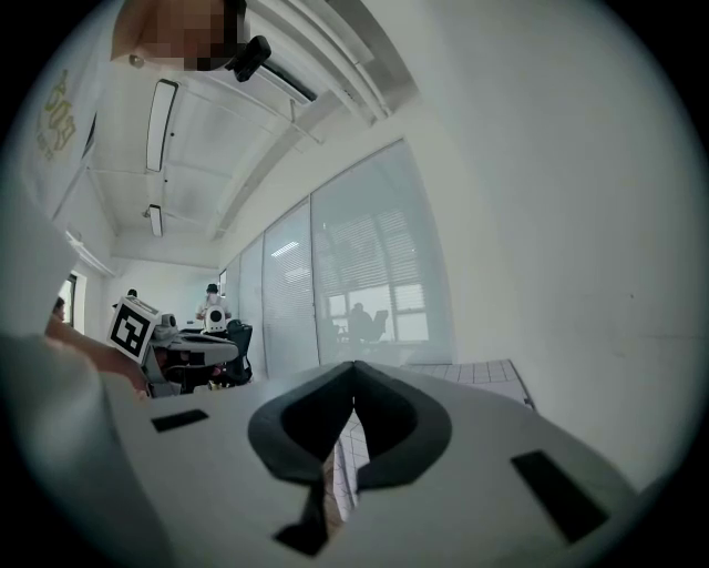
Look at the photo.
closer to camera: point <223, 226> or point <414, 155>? Point <414, 155>
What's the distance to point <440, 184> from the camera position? 3.0 feet
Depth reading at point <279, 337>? 6.0 feet
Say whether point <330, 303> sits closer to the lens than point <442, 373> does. No
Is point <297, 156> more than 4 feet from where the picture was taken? Yes
